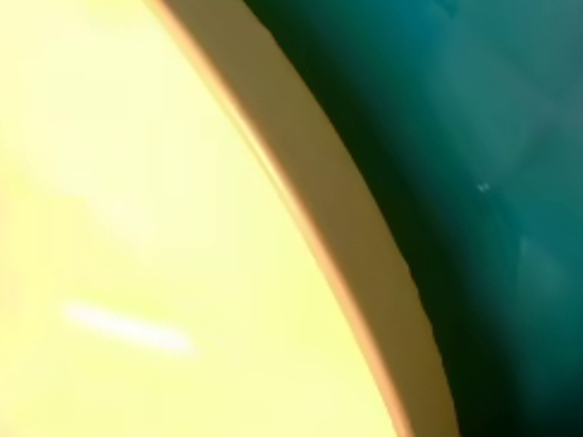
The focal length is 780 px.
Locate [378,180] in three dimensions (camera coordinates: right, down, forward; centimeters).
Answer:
(1.0, -0.4, 8.5)

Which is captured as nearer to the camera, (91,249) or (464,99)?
(464,99)

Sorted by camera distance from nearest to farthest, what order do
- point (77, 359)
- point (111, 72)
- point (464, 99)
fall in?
point (464, 99), point (111, 72), point (77, 359)

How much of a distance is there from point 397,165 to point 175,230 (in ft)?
0.104

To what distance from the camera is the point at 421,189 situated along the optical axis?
0.082m

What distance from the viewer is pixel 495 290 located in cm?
8.1

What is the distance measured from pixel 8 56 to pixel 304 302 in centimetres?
5.0

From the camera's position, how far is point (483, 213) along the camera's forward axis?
7.8cm

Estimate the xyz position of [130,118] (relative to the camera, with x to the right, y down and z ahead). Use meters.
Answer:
(-0.018, -0.012, 0.099)

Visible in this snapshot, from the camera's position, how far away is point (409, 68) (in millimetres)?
78

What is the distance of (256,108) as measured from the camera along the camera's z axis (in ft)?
0.254

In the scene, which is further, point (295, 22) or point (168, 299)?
point (168, 299)

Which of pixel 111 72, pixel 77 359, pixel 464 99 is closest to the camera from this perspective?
pixel 464 99

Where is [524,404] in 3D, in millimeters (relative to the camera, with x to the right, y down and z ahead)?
(26, 21, 83)

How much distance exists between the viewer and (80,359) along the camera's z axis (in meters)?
0.126

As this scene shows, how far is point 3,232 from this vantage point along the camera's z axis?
12.5 cm

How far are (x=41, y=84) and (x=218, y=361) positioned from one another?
0.135ft

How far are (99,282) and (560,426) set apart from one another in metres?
0.066

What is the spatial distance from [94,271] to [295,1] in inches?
1.97

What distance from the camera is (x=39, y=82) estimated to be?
10.6 cm

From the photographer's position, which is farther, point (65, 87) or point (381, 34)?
point (65, 87)

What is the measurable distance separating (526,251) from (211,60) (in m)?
0.036

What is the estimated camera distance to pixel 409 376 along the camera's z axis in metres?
0.080
